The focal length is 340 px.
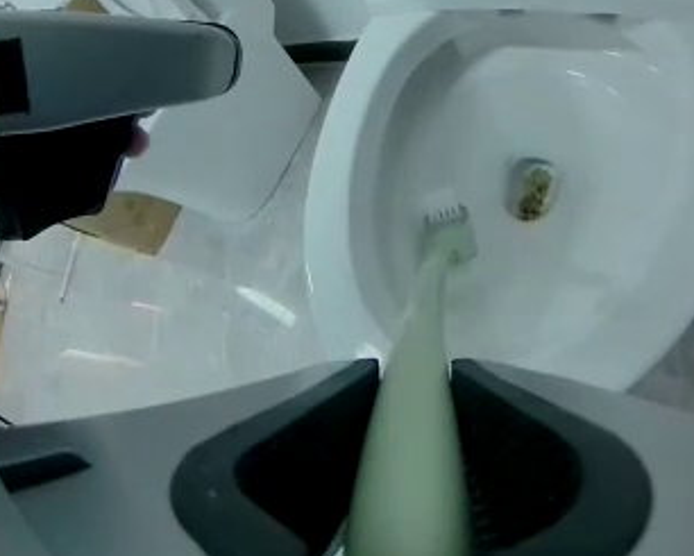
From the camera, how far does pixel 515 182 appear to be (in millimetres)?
461

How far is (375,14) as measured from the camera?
1.105 feet

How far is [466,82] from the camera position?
15.20 inches

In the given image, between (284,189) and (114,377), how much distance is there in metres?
0.95

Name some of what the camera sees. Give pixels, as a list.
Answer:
- pale green toilet brush [432, 289]

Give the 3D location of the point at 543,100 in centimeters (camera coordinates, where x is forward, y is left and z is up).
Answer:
(36.1, -25.7, 22.8)

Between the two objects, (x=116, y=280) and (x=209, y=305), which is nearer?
(x=209, y=305)

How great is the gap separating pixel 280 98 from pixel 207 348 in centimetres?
71.0

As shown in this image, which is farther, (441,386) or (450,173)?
(450,173)

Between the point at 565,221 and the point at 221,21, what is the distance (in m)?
0.78

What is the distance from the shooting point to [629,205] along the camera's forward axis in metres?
0.27

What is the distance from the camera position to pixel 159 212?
3.664ft

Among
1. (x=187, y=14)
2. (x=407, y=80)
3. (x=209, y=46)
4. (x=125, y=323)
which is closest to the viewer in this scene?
(x=209, y=46)

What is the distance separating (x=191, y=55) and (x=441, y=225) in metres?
0.29

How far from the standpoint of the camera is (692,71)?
0.15 meters

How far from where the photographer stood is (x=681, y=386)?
412 millimetres

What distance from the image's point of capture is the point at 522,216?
18.17 inches

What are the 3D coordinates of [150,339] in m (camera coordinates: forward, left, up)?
(1.114, 0.648, -0.219)
